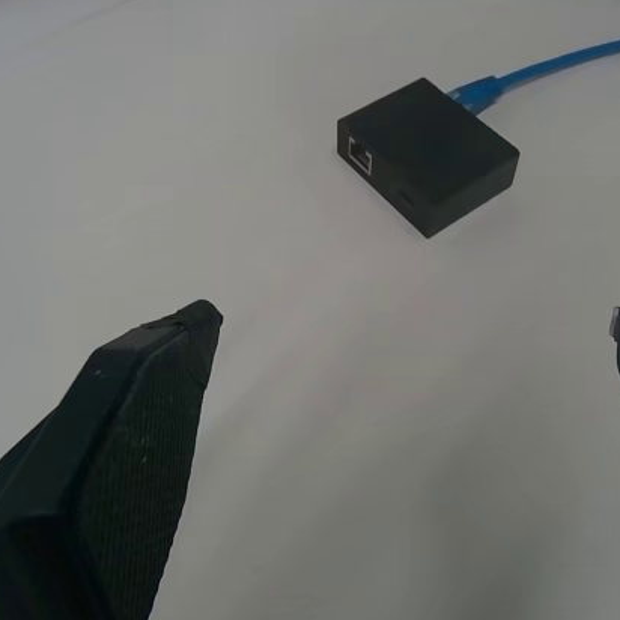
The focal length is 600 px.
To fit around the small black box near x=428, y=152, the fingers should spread 6.0 centimeters.
